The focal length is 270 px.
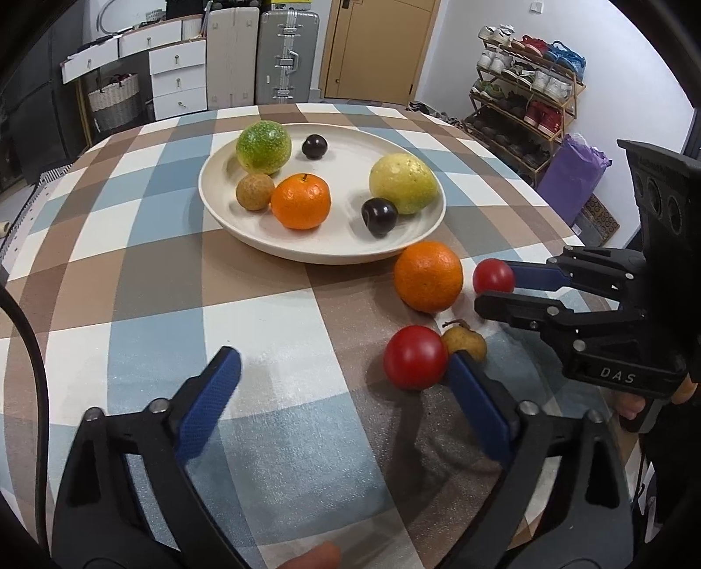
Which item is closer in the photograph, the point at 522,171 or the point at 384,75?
the point at 522,171

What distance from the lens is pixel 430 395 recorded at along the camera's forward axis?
144 millimetres

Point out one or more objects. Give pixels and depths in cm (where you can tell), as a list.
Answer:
- small brown fruit (464,343)
- cream plate (246,227)
- shoe rack (525,113): 116.6 cm
- checked cloth (154,279): 16.1 cm
- red tomato (415,356): 12.6 cm

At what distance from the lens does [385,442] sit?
0.403ft

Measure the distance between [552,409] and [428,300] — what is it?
0.460 feet

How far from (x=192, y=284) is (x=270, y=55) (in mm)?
1739

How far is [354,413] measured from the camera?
5.20 inches

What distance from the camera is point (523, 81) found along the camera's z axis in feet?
3.269

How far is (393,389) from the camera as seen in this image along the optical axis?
0.144 meters

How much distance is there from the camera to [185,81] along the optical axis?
3.771ft

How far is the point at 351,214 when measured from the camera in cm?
23.1

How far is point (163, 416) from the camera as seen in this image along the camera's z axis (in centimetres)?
5.8

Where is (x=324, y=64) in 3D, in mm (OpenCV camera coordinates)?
(-158, -1757, 1748)

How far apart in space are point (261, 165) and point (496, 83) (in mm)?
2030

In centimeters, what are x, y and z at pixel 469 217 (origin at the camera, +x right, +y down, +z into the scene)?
(14.1, -6.4, 27.2)

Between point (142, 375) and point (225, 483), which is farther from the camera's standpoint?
point (142, 375)

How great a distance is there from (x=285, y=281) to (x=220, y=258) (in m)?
0.054
